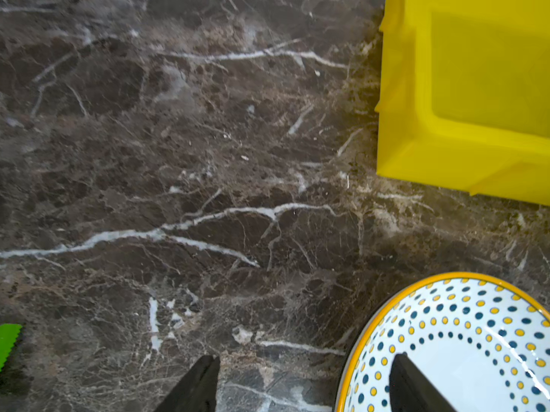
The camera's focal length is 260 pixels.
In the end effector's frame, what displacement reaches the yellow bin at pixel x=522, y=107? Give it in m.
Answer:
0.257 meters to the right, 0.070 meters up, 0.254 meters forward
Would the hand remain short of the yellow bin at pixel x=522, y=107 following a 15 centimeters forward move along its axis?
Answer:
Yes
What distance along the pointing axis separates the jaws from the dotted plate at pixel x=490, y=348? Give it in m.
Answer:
0.084 meters
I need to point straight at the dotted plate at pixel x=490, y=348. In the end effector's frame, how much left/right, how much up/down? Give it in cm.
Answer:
15.9 centimeters to the right, 9.3 centimeters down
